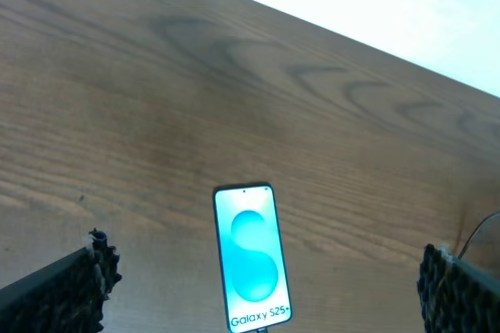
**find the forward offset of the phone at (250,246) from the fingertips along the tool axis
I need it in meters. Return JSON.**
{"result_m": 0.220}

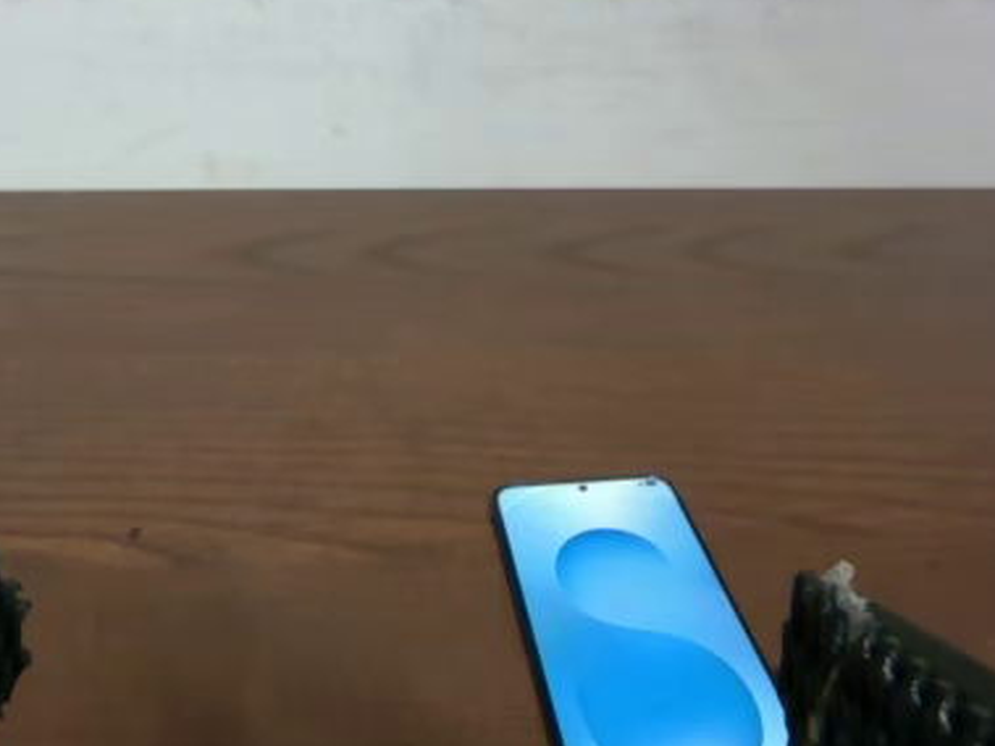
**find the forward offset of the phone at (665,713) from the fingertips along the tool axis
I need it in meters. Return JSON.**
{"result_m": 0.110}

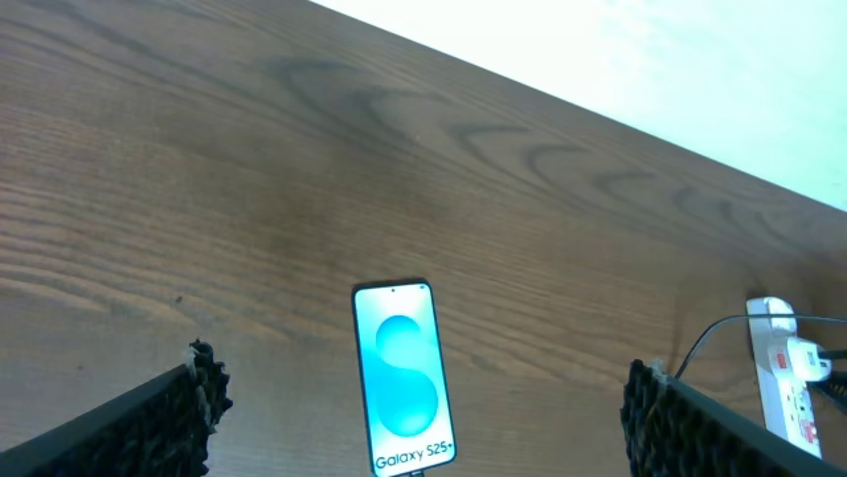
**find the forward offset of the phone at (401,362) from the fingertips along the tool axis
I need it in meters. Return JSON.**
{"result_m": 0.220}

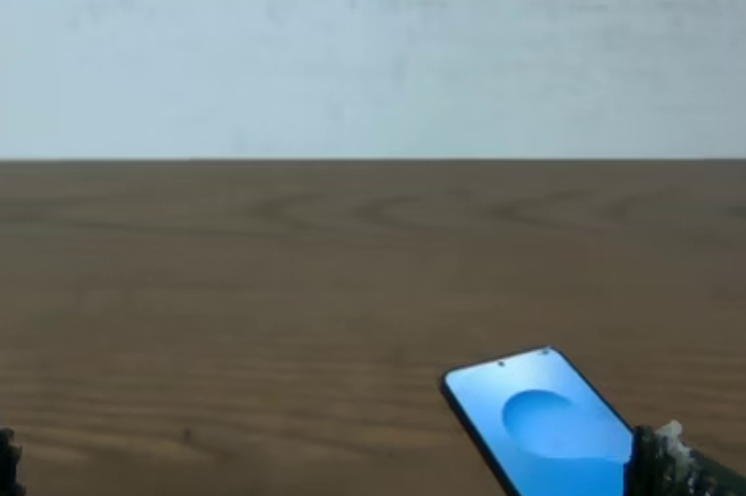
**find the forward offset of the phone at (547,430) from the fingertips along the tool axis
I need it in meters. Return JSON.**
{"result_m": 0.180}

